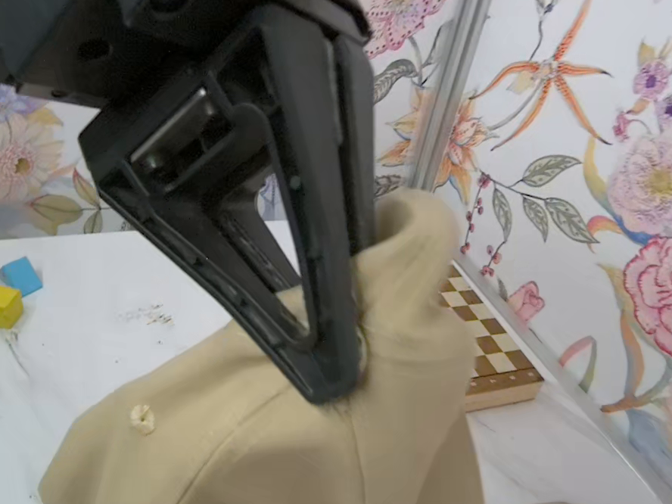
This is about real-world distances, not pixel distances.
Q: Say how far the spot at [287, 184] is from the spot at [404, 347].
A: 44mm
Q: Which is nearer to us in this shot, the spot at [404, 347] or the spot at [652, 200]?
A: The spot at [404, 347]
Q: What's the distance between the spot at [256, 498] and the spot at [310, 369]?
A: 38mm
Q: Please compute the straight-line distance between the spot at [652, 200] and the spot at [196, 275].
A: 580mm
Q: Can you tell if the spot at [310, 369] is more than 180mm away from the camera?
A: Nope
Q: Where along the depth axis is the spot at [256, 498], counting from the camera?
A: 128mm
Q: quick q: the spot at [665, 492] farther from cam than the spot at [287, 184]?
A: Yep
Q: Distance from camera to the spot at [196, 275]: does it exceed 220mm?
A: Nope
